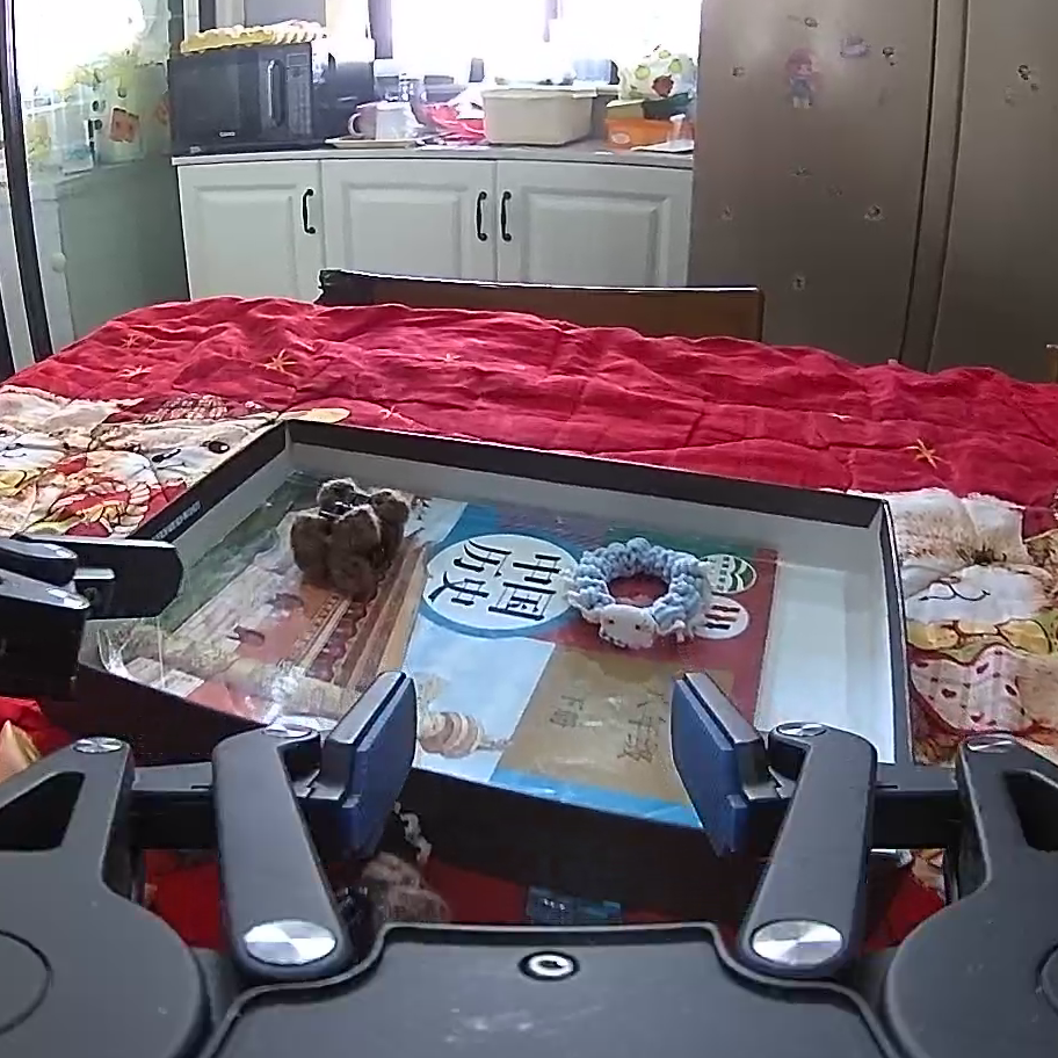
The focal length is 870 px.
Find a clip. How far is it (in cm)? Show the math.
Position in the image: (350, 540)
Edges: (295, 512), (396, 557)
Size in pixels = sqrt((396 - 295)**2 + (557 - 512)**2) = 111 px
True size ~ 5.0 cm
Distance = focal length * true size / size in pixels = 870 * 5.0 / 111 = 39.2 cm
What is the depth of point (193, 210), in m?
2.07
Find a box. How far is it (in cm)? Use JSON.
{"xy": [889, 632], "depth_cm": 31.4}
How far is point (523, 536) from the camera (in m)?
0.41
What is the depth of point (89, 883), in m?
0.06
